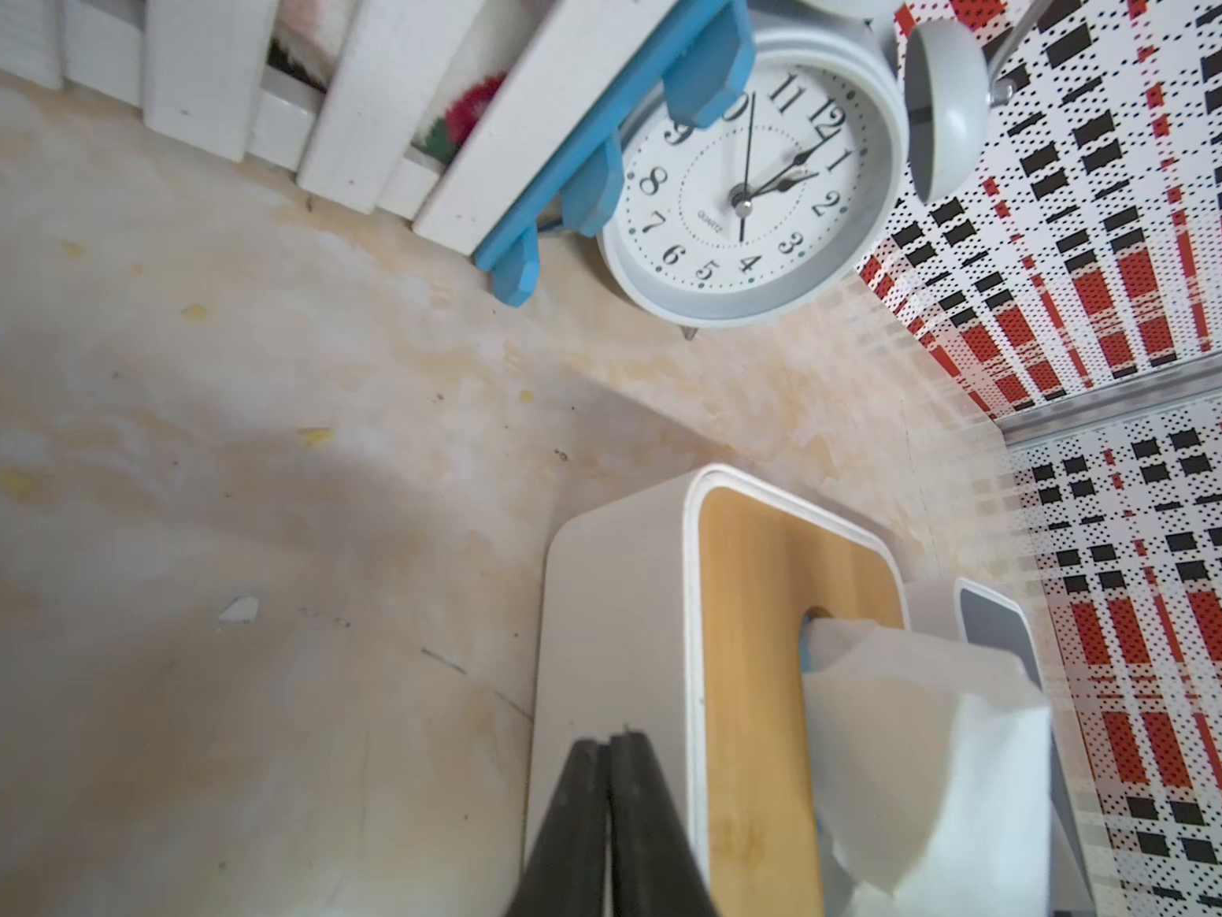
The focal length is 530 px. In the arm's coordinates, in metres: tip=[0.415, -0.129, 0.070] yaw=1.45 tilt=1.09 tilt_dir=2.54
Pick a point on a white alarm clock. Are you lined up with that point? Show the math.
White alarm clock: at (757, 202)
Going straight down, the gripper lands at: (452, 758)
Offset right in the image: about 0.059 m
Offset up in the image: about 0.165 m
Image right, in the arm's axes = (cos(yaw), sin(yaw)) = (cos(1.45), sin(1.45)) = (0.121, 0.993)
Image up, in the arm's axes = (-sin(yaw), cos(yaw)) = (-0.993, 0.121)
Move = offset right * image right + offset up * image up = 0.059 * (0.121, 0.993) + 0.165 * (-0.993, 0.121) = (-0.157, 0.079) m
Goal = tip + move = (0.415, -0.129) + (-0.157, 0.079) = (0.258, -0.050) m
Length of the move = sqrt((-0.157)^2 + 0.079^2) = 0.176 m
Lined up (within 0.02 m)? 0.176 >= 0.02, so no
